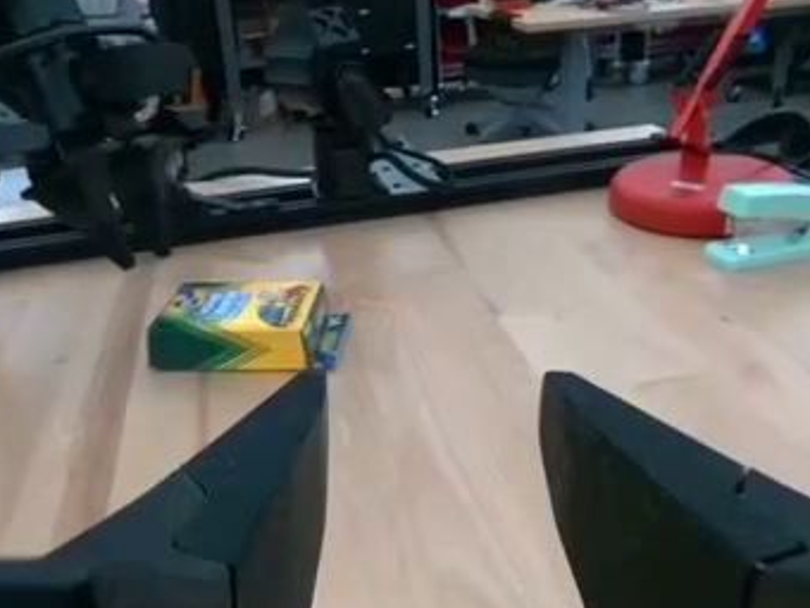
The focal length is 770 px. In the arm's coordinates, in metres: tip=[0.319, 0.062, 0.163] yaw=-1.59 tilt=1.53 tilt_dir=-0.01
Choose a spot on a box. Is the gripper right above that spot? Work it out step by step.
Box: pixel (256, 325)
Going straight down, the gripper lands: below the image
Error right in the image ≈ -0.090 m
Error up in the image ≈ 0.318 m
Image right, in the arm's axes = (cos(yaw), sin(yaw)) = (cos(-1.59), sin(-1.59)) = (-0.019, -1.000)
Image up, in the arm's axes = (-sin(yaw), cos(yaw)) = (1.000, -0.019)
Move = error right × image right + error up × image up = -0.090 × (-0.019, -1.000) + 0.318 × (1.000, -0.019) = (0.320, 0.084) m
Target = tip + move = (0.319, 0.062) + (0.320, 0.084) = (0.639, 0.146) m
Length of the move = √(0.320² + 0.084²) = 0.331 m
Lined up (within 0.02 m)? 0.331 ≥ 0.02, so no
